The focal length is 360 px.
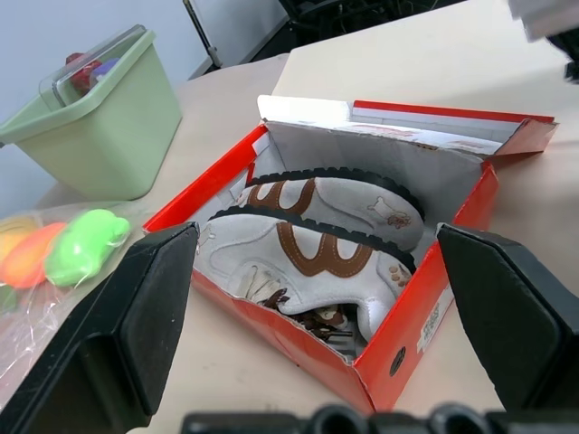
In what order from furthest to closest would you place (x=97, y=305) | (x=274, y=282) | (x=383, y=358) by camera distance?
(x=274, y=282) > (x=383, y=358) > (x=97, y=305)

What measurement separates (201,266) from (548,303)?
0.23 m

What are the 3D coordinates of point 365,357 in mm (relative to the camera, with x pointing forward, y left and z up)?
(143, -31, -56)

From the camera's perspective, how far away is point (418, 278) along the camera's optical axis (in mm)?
160

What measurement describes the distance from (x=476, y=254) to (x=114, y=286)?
7.9 centimetres

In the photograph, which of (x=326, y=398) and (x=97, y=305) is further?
(x=326, y=398)

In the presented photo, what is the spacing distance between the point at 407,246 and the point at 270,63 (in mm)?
561

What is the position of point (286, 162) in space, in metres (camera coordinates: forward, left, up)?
(0.331, 0.003, 0.052)

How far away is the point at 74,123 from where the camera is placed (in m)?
0.40

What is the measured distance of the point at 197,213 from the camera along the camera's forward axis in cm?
30.2

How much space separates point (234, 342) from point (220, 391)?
0.114ft

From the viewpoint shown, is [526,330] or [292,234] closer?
[526,330]

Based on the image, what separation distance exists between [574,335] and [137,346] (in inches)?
2.90

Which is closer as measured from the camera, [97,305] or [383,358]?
[97,305]

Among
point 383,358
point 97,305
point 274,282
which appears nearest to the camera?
point 97,305

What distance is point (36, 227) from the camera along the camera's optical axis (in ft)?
1.50

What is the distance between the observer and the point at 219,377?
9.38 inches

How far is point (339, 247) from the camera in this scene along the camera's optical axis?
21.2 centimetres

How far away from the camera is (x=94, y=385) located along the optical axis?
0.06 meters

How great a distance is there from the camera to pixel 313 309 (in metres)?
0.21

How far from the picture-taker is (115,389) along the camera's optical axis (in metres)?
0.06

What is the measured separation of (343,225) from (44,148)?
39.0 centimetres

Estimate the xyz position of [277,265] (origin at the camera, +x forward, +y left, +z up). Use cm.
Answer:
(23.0, 0.8, -3.0)
